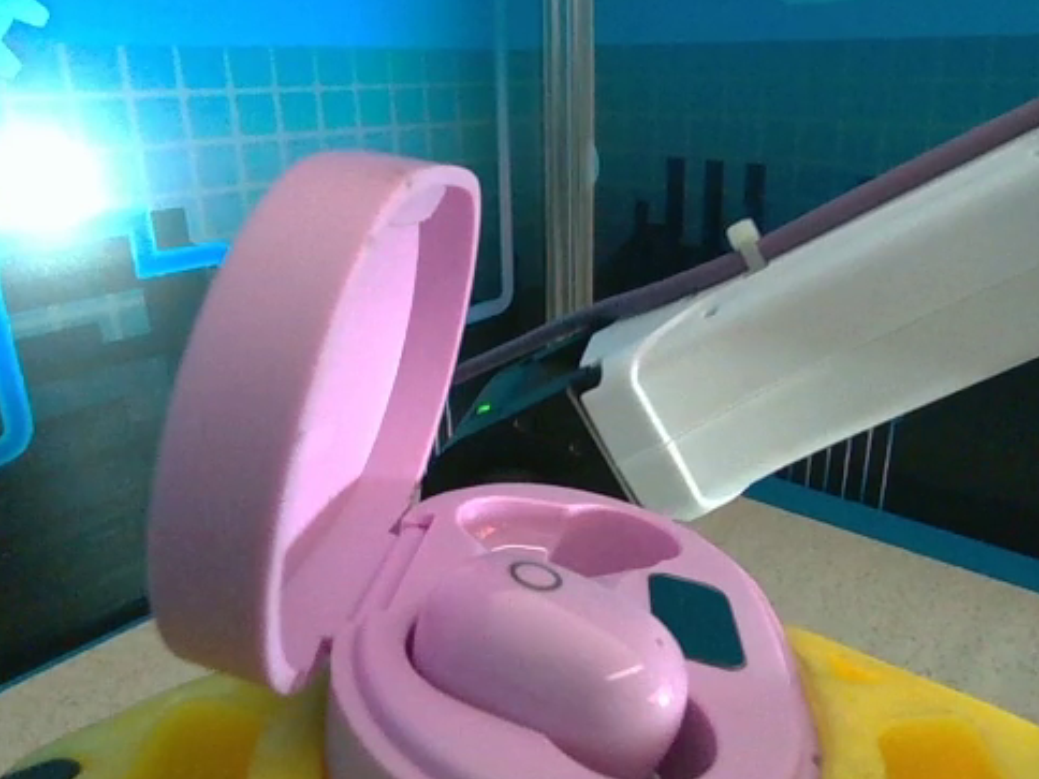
Query: If you stood in front of the camera facing into its lens, which hand would be on the side of the lid: left or right?
Result: right
Query: To have a horizontal scan of the image reach the purple earbud seen at (529, 642) only after the lid, should it begin at the right or left edge?
Result: left
Query: To put the pink charging case seen at (329, 247) at the image centre by sliding the object itself, should it move right or left?
Result: right
Query: A graduated filter darkens the photo progressively toward its top edge. Which of the lid or the purple earbud seen at (529, 642) gets darkened more?
Result: the lid
